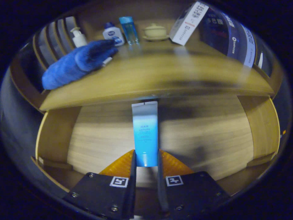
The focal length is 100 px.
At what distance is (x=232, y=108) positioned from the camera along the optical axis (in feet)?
0.639

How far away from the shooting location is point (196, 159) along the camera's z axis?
0.492ft

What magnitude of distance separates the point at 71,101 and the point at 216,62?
26.3 centimetres

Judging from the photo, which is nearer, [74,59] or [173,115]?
[74,59]

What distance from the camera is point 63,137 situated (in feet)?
0.612

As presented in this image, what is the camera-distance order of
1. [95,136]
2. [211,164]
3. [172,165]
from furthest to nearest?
[95,136] > [211,164] > [172,165]

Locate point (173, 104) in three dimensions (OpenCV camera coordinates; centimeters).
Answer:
(6.3, -1.5, 22.7)

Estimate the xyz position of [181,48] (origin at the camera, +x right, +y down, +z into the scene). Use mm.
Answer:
(78, -162, 177)

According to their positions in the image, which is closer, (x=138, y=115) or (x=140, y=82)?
(x=140, y=82)

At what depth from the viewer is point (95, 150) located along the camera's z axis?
0.190 m

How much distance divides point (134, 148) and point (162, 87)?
0.480 ft

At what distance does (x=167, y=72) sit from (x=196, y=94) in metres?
0.051

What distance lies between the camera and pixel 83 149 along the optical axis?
0.193 meters

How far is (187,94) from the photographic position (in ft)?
0.335

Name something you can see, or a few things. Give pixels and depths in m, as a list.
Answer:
- open drawer (194, 134): 0.180 m
- blue cloth (77, 62): 0.113 m
- blue tube (145, 134): 0.141 m

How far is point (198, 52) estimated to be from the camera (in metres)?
0.158

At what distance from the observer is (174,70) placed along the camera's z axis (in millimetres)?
122

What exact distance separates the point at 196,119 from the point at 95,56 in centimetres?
24.9
